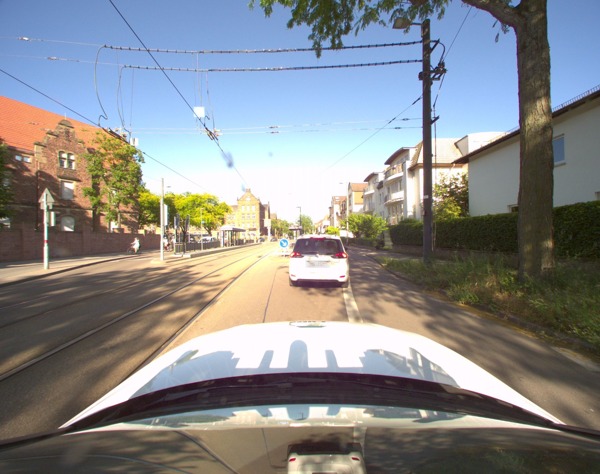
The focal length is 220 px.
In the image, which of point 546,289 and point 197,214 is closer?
point 546,289

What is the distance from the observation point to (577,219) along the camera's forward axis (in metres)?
6.49

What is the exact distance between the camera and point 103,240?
2260cm

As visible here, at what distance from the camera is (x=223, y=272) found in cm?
1018

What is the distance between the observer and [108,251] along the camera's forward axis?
23123mm

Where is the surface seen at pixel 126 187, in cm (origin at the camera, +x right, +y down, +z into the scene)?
(-2944, -796, 3724)

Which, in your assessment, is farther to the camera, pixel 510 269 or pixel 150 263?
pixel 150 263

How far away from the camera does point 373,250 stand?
22.7m

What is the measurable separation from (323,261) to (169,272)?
813cm

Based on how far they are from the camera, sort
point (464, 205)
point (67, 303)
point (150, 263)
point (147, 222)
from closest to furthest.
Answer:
point (67, 303) → point (150, 263) → point (464, 205) → point (147, 222)

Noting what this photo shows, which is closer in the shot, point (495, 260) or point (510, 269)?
point (510, 269)

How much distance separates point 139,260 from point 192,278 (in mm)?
10427

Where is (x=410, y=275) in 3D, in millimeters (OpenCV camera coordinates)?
(3876, 1428, 8176)

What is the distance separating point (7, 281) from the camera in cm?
823

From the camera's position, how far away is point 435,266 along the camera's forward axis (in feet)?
20.1

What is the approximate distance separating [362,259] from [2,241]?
898 inches

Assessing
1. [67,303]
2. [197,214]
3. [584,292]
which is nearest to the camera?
[584,292]

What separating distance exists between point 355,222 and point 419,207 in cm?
838

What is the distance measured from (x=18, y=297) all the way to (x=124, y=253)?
19.7m

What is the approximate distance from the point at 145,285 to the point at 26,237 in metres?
15.5

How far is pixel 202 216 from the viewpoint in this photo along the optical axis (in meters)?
51.2

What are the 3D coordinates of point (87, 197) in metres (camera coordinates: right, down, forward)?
(-31.31, -5.40, 32.38)

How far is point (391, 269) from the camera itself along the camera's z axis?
33.2 feet
